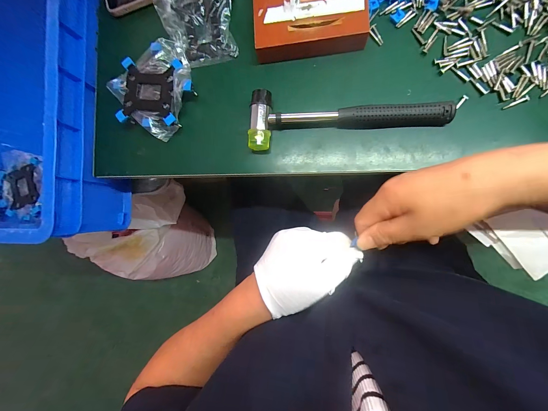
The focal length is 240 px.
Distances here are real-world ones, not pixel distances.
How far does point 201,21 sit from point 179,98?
0.390 feet

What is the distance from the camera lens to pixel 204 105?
35.7 cm

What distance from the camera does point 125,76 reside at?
13.30 inches

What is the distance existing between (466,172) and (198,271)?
1.095m

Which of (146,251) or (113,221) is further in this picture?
(146,251)

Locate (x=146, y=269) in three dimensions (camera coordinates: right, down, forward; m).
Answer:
(-0.442, 0.224, 0.828)

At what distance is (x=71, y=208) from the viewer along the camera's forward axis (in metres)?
0.343

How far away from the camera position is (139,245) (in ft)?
2.431

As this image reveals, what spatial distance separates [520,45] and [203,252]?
3.498 ft

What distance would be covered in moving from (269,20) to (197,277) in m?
1.062

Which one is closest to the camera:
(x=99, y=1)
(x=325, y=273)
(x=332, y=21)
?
(x=325, y=273)

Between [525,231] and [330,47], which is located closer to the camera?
[330,47]

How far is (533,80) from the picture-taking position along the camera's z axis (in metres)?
0.274

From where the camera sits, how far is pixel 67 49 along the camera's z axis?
33.5cm

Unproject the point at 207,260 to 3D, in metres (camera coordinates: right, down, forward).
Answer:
(-0.312, 0.258, 1.112)

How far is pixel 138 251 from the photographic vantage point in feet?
2.515

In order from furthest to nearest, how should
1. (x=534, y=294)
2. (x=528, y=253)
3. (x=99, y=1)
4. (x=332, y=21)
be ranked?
(x=534, y=294) → (x=528, y=253) → (x=99, y=1) → (x=332, y=21)

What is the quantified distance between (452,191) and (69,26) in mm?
512

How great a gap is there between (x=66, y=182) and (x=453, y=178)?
45.5 cm

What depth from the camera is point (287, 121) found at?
0.303 meters

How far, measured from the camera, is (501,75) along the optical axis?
0.918 ft

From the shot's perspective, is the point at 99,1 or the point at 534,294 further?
the point at 534,294

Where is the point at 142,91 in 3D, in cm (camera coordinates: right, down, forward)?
(-18.2, -15.9, 33.1)
